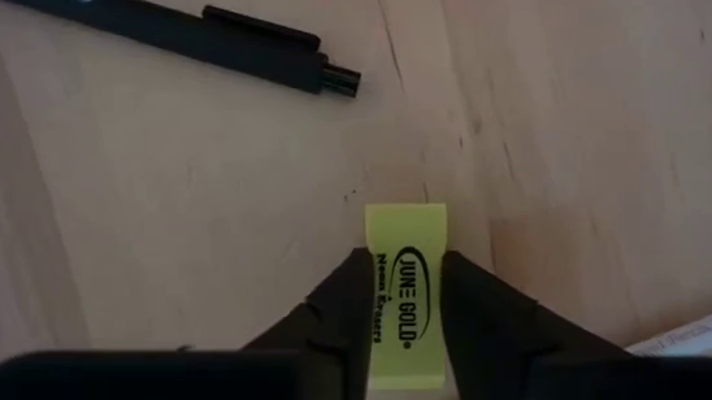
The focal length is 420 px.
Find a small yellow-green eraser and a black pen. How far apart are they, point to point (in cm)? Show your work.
Small yellow-green eraser: pixel (406, 225), depth ~ 9.8 cm
Black pen: pixel (233, 40), depth ~ 9.2 cm
Difference across the image ~ 5.6 cm
Depth difference = 9.8 - 9.2 = 0.6 cm
Straight-line distance = sqrt(difference across the image**2 + depth difference**2) = sqrt(5.6**2 + 0.6**2) = 5.6 cm
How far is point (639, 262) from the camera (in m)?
0.104
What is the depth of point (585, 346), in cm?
6.1
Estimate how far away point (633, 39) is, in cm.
9.9
